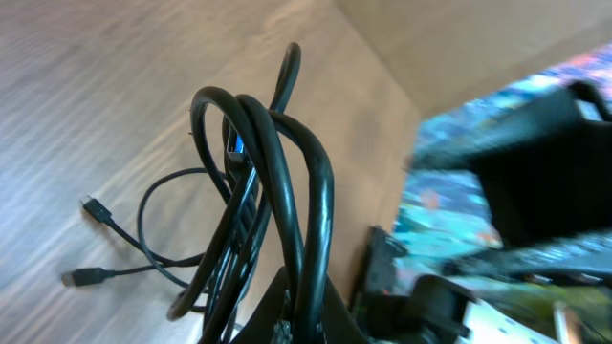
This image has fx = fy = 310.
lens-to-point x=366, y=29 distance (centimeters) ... 71.2
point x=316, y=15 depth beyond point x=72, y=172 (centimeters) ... 33.2
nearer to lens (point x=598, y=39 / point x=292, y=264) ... point x=292, y=264
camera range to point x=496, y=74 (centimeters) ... 67.9
